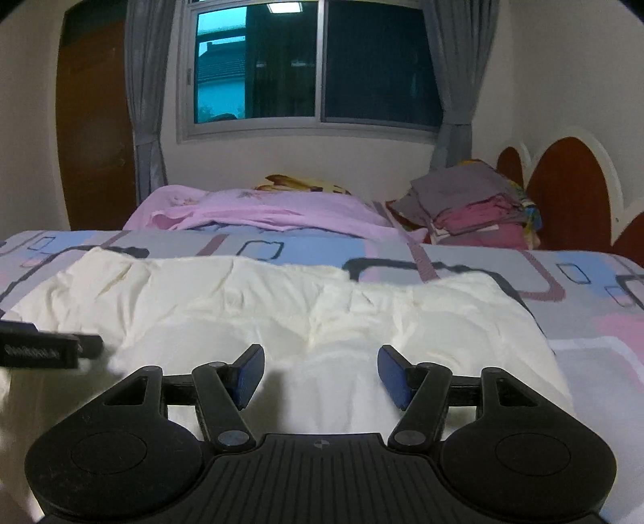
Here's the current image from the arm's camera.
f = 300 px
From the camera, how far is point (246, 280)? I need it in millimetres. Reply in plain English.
Point (246, 280) appears at a camera distance of 236 millimetres.

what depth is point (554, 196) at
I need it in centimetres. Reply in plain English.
The depth of point (554, 196) is 103.0 centimetres.

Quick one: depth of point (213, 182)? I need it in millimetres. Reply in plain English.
In this image, the depth of point (213, 182) is roughly 1678 millimetres.

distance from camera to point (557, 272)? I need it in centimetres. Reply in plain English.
Relative to the camera, point (557, 272) sits at a depth of 41.1 centimetres.

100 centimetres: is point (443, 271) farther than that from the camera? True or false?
False.

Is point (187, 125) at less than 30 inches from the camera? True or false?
False.

